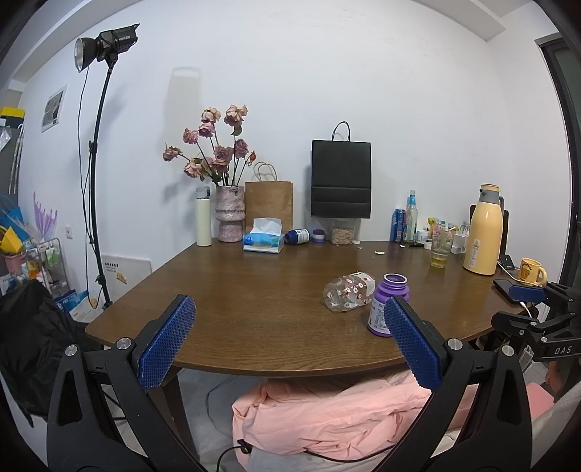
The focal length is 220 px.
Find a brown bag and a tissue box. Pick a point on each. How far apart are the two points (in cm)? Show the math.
Brown bag: at (269, 199), depth ≈ 97.2 cm
Tissue box: at (255, 241), depth ≈ 81.1 cm
Offset across the image ≈ 18.3 cm
Depth offset = 97.2 − 81.1 = 16.1 cm
Straight-line distance = √(offset across the image² + depth offset²) = √(18.3² + 16.1²) = 24.4 cm
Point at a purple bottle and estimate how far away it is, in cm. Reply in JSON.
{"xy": [394, 284], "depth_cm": 32.3}
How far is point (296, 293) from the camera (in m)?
0.500
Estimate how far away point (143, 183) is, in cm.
99.2
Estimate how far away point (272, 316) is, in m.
0.404
